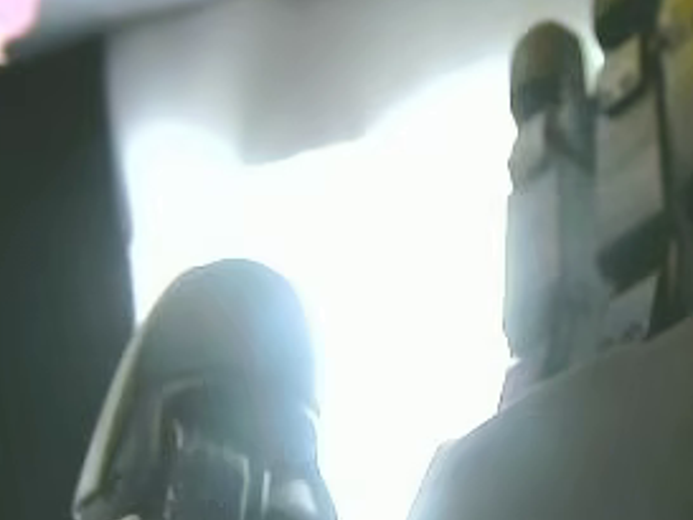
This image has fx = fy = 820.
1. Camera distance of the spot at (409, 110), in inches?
19.0
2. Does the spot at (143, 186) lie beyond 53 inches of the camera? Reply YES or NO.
NO.
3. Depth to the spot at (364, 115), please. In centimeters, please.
50.3
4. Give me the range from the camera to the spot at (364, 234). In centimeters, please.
51.4
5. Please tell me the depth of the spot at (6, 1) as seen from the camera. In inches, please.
18.7
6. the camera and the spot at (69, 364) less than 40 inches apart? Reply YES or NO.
YES.
